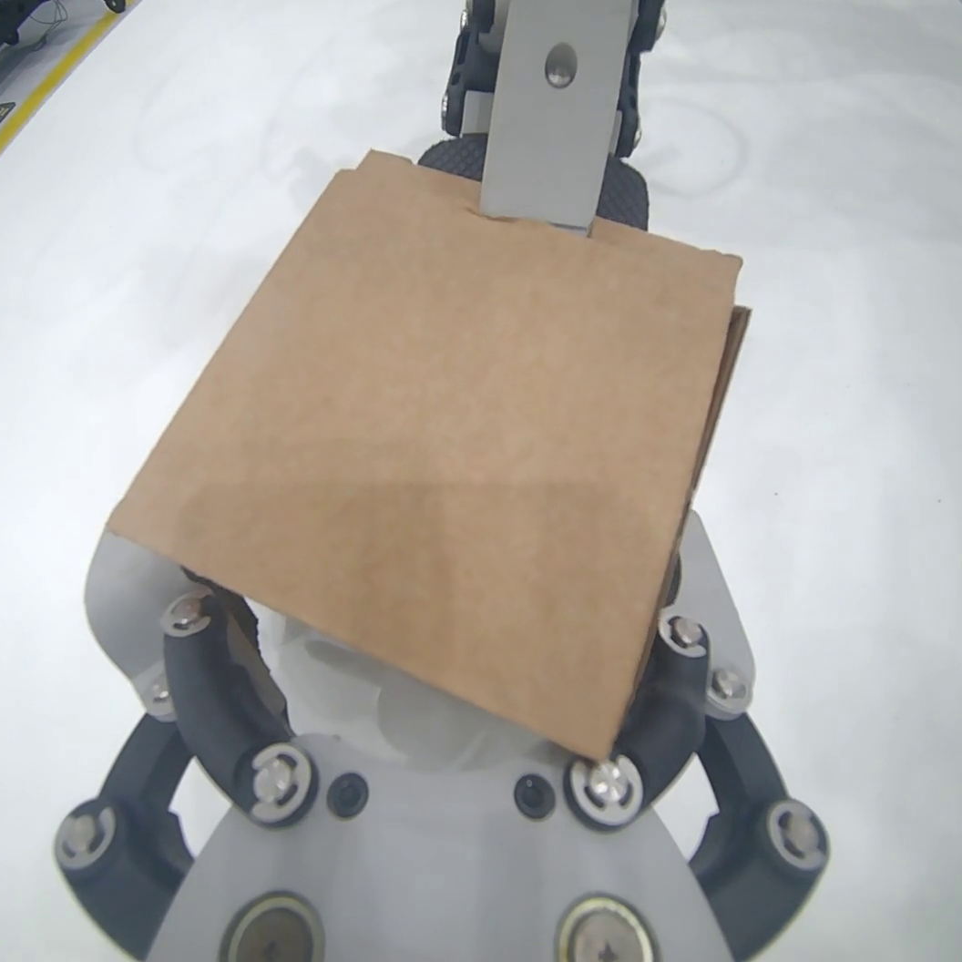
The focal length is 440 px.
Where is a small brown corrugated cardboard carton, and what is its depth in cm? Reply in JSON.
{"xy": [443, 445], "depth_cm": 7.3}
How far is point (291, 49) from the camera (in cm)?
23.4
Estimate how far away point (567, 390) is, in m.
0.074
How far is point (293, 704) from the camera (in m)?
0.131
